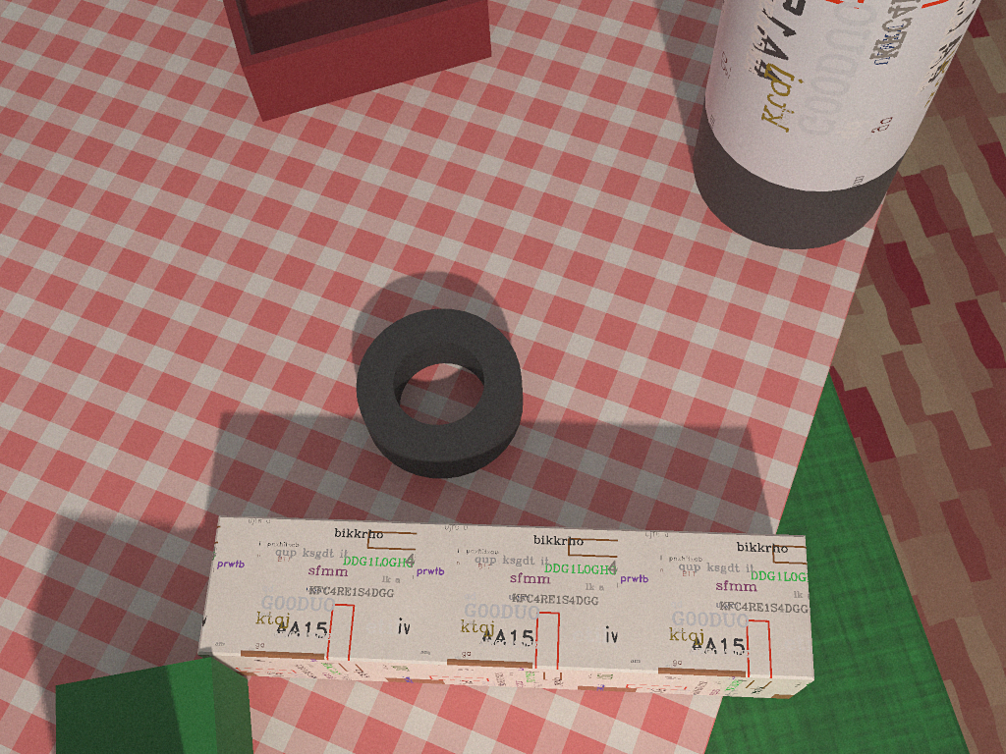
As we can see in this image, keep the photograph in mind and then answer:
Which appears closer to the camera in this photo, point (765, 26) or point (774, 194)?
point (765, 26)

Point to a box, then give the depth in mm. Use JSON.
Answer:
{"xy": [511, 606], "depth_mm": 334}

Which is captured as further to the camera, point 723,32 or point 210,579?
point 723,32

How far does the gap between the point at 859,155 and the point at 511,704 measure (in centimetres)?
21.5

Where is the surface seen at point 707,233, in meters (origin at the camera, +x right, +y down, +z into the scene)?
(0.079, -0.056, 0.429)

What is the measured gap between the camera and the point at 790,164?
377 mm

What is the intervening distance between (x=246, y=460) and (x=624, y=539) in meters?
0.144

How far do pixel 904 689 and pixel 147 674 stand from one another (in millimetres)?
237

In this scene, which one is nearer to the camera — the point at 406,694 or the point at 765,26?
the point at 765,26

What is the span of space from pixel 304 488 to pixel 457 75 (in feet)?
0.618

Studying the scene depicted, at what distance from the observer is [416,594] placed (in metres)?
0.336

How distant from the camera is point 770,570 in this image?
13.17 inches

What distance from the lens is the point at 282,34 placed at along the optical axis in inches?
18.67

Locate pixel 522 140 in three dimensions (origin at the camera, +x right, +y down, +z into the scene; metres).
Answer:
(0.008, -0.096, 0.450)

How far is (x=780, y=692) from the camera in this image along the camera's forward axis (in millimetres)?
346

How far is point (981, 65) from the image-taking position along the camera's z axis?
1.518m

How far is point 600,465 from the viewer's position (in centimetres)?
39.3

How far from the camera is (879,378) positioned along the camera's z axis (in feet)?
4.387
